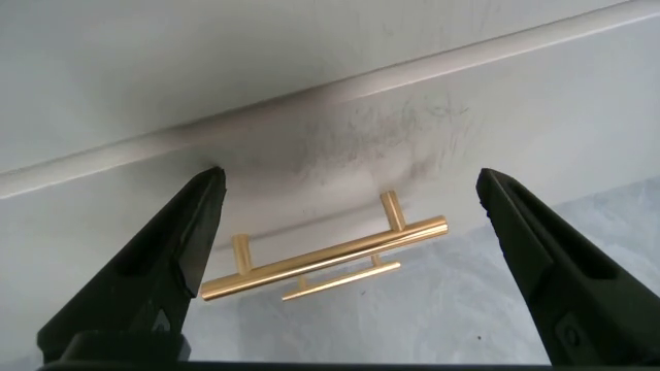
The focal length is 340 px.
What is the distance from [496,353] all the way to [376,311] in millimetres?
215

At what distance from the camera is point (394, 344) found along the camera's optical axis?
597 mm

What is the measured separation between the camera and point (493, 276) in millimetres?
612

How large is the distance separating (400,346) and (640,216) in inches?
20.14

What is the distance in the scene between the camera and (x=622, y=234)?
0.612 m

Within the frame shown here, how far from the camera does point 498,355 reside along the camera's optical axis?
0.574m

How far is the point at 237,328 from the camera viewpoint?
25.41 inches

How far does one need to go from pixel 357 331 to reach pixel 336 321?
0.042 meters

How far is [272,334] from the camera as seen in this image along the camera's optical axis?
0.633 metres

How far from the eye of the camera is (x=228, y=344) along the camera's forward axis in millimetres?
639

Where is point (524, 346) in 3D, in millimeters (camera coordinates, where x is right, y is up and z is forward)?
(342, -281, 573)

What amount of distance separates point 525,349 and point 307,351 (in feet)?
1.253

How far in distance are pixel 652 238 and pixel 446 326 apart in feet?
1.353

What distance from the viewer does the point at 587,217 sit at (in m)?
0.625

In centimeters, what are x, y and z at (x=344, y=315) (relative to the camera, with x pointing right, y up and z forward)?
(3.3, -24.5, 62.5)

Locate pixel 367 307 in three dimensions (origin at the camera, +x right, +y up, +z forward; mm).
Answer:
(75, -229, 622)

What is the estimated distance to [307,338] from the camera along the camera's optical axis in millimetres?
620
